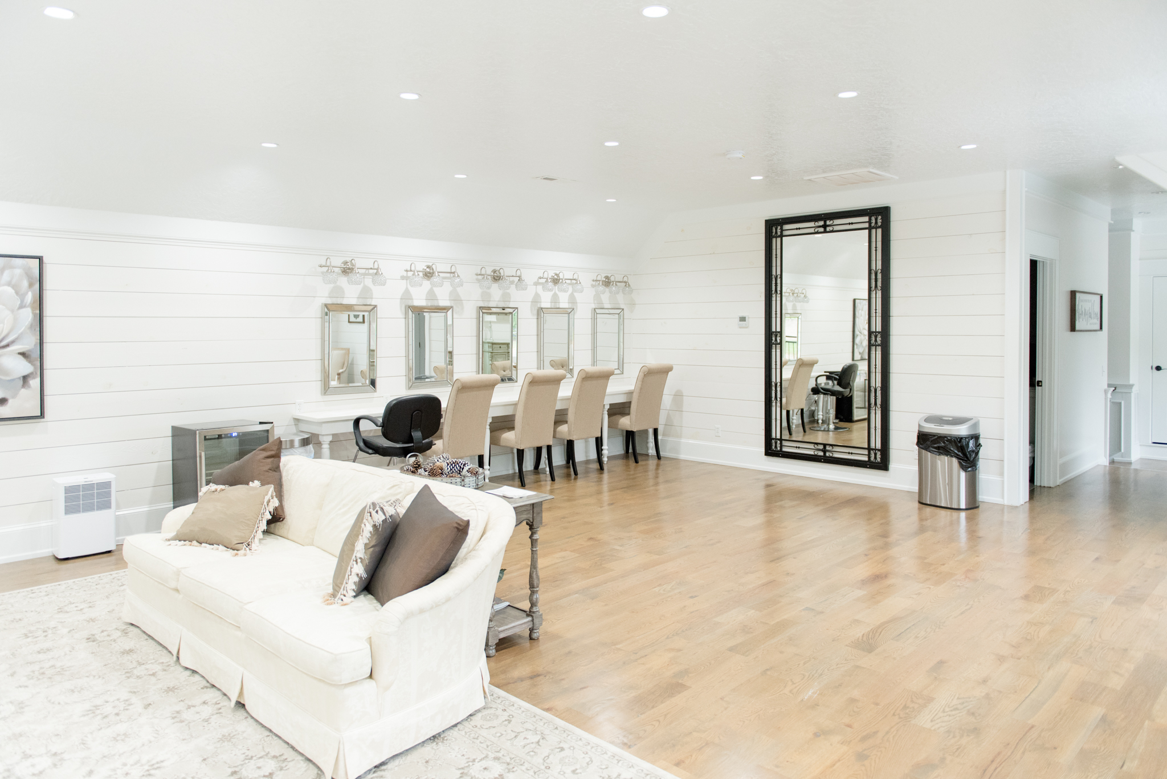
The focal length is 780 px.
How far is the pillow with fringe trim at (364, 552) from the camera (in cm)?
285.0
